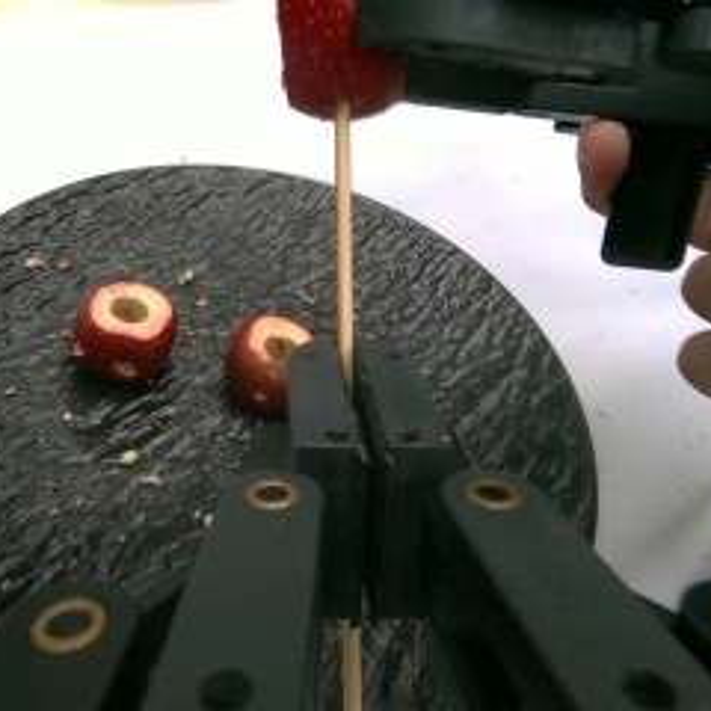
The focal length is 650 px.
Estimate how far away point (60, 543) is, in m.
0.155
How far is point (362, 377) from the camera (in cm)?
8.8
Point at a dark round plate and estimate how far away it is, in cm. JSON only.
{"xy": [19, 508], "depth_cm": 15.8}
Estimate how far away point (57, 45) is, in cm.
34.9
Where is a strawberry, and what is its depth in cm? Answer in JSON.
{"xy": [336, 72], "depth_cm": 9.9}
